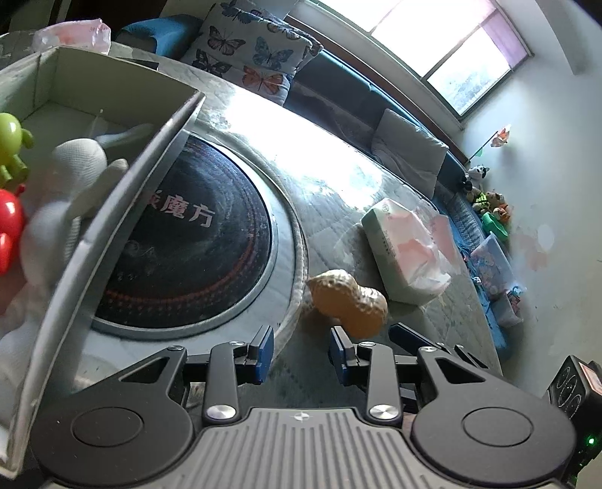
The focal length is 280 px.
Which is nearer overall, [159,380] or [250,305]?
[159,380]

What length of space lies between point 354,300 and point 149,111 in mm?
240

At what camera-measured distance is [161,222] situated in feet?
0.65

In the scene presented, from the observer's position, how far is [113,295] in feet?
0.48

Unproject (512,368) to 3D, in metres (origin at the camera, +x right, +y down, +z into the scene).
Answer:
(1.421, 0.756, 1.424)

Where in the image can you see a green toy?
(11, 147)

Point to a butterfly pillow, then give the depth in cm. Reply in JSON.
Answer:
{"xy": [248, 56], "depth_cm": 112.2}

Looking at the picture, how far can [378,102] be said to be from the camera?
1628mm

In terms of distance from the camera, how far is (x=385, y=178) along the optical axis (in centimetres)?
55.2

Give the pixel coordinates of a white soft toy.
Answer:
(75, 162)

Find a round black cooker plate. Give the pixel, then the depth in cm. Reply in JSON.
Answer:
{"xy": [211, 241], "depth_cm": 21.8}

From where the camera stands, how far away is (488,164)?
81.49 inches

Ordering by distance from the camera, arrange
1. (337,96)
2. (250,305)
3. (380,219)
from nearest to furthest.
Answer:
(250,305) → (380,219) → (337,96)

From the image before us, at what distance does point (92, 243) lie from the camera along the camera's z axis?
3.51 inches

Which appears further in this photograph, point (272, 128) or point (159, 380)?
point (272, 128)

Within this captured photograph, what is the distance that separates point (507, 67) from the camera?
186.7 cm

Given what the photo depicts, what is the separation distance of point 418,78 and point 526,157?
1.28 metres

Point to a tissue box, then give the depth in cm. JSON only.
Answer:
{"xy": [406, 252], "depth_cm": 29.5}

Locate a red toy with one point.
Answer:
(9, 226)

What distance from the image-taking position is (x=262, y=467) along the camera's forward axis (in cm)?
4.2

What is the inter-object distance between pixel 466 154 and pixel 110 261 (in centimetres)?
300.0

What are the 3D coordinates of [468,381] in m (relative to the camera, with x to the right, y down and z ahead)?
(0.051, 0.038, 0.070)

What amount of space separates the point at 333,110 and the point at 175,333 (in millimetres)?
1781
